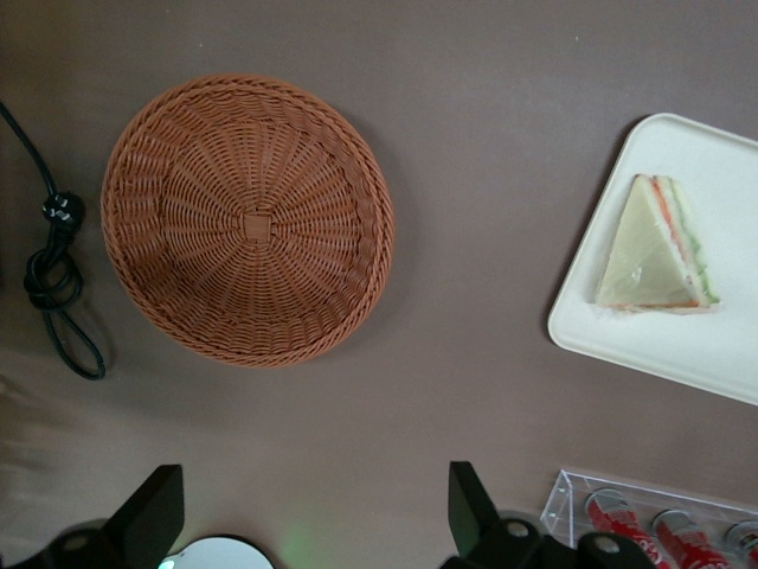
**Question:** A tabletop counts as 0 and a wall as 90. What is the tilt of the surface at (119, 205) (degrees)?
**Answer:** 57 degrees

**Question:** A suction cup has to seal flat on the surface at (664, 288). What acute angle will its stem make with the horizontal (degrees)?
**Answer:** 11 degrees

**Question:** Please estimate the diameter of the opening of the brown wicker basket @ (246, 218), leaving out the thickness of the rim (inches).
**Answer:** 10.7 inches

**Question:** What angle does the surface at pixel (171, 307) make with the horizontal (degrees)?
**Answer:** 58 degrees

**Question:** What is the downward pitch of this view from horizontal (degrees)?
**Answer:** 73 degrees

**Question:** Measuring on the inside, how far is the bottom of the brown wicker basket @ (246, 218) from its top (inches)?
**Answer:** 1.7 inches

